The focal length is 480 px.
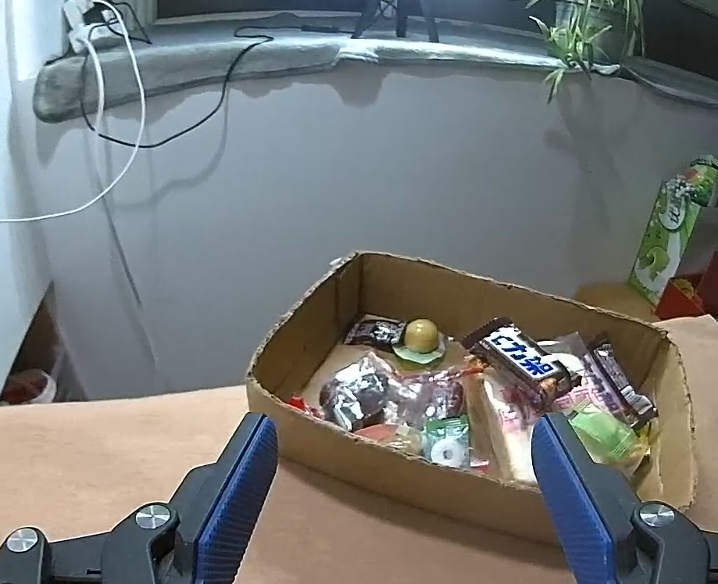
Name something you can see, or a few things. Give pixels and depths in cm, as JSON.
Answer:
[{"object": "open cardboard box", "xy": [676, 402], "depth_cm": 25.7}]

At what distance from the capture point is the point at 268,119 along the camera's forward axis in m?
0.62

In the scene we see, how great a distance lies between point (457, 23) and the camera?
1.27m

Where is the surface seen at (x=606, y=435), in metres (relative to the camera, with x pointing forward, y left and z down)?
(0.237, -0.139, 0.082)

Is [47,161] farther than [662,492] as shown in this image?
Yes

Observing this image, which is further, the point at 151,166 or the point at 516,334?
the point at 151,166

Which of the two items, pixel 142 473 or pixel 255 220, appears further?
pixel 255 220

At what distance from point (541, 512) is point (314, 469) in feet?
0.45

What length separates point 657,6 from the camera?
126.9 cm

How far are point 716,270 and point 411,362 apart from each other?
27.20 inches

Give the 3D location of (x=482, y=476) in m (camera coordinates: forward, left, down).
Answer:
(0.206, -0.056, 0.086)

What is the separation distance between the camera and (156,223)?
2.171ft

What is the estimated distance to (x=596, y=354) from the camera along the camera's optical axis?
31.5cm

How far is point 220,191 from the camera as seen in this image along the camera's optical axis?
2.153 feet

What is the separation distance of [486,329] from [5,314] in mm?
582

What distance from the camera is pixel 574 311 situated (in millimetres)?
331

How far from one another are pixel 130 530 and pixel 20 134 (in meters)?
0.69

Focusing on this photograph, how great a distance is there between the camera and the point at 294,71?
0.58 metres
